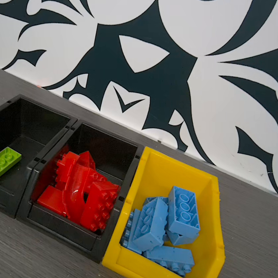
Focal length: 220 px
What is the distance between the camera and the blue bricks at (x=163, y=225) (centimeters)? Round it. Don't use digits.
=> Twenty-eight centimetres
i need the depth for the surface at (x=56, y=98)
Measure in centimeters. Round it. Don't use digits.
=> Fifty-eight centimetres
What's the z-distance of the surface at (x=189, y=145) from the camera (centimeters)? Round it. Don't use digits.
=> Fifty-seven centimetres
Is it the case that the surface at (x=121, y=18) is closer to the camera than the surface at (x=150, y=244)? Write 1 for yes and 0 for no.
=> 0
